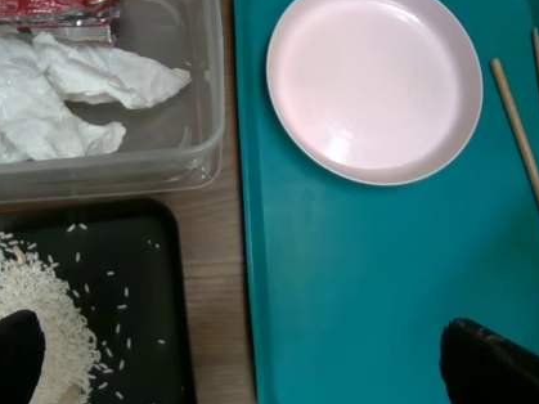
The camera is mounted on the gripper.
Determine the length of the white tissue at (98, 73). 9.9 centimeters
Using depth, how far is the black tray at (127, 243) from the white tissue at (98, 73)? 12.8 centimeters
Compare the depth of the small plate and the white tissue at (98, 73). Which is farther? The small plate
